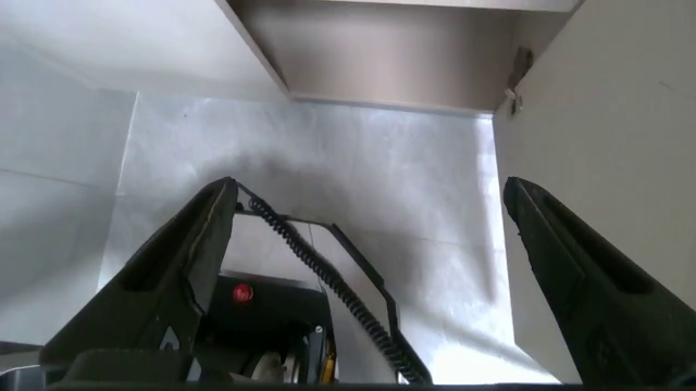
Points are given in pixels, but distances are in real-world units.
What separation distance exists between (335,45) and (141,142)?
514 mm

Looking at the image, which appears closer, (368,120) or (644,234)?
(644,234)

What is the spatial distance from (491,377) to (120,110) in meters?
0.988

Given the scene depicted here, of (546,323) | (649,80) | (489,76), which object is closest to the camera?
(649,80)

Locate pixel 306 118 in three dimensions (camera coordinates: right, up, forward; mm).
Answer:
(-92, 173, 799)

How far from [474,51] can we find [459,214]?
1.037ft

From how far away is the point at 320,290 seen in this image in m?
0.520

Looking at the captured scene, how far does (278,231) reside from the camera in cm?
52.6

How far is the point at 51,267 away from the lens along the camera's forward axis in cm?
74.3

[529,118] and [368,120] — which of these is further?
[368,120]

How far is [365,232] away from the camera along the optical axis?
753 millimetres

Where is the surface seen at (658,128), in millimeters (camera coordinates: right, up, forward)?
(234, 50, 263)

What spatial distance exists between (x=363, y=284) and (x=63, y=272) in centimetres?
69.6

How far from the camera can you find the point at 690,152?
23.6 centimetres

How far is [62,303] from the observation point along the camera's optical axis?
0.779 metres

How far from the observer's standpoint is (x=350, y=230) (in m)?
0.757

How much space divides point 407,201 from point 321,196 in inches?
7.30

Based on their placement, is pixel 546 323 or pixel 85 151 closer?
pixel 546 323

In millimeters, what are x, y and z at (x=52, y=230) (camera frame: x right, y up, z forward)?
(-615, -74, 732)

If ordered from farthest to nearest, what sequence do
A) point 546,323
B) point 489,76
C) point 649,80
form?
point 489,76 → point 546,323 → point 649,80

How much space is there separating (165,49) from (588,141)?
564 millimetres

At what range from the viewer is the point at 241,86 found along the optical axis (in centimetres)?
64.5

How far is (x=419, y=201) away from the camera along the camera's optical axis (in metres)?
0.747
